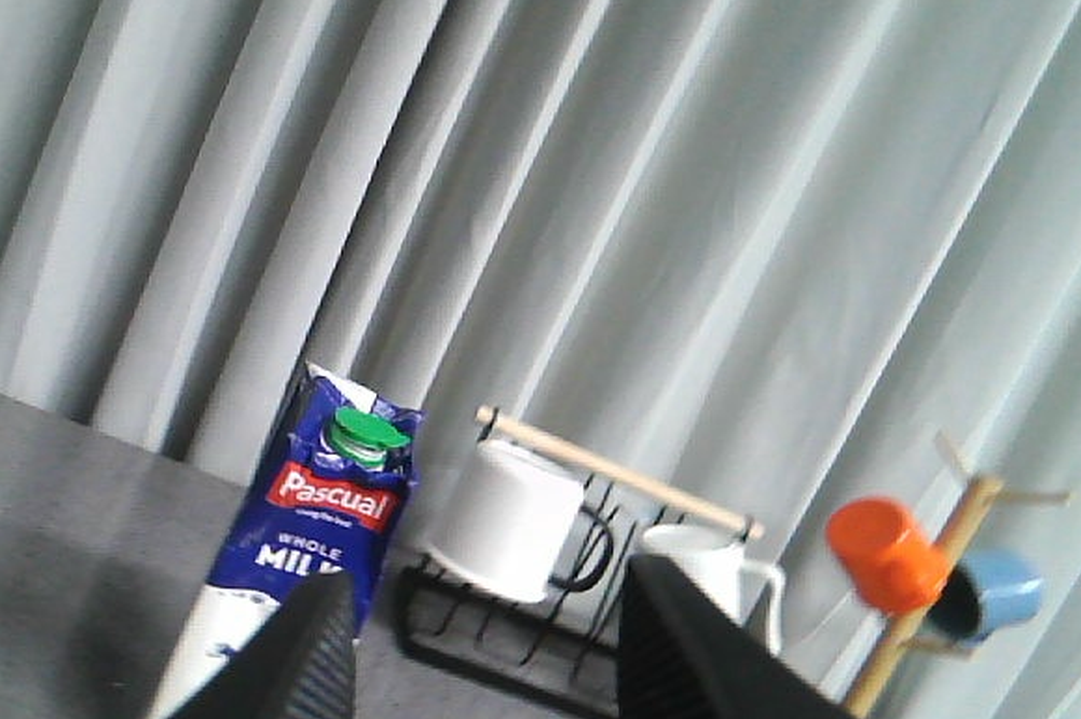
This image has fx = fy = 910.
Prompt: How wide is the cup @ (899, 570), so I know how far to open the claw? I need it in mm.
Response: The cup @ (899, 570) measures 67 mm across.

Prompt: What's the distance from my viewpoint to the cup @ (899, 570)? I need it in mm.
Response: In camera coordinates, the cup @ (899, 570) has a depth of 718 mm.

